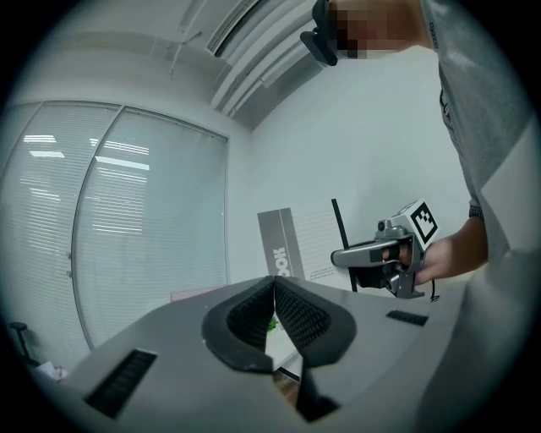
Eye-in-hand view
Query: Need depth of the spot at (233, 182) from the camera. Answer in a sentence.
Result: The distance between the lens and the spot at (233, 182) is 102.9 cm.
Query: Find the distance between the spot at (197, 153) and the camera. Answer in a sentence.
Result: The spot at (197, 153) is at a depth of 89.2 cm.
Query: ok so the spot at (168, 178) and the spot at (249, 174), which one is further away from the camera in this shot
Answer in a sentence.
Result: Measured from the camera, the farther of the spot at (168, 178) and the spot at (249, 174) is the spot at (249, 174).
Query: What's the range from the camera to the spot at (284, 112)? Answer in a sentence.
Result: The spot at (284, 112) has a depth from the camera of 92.8 cm.
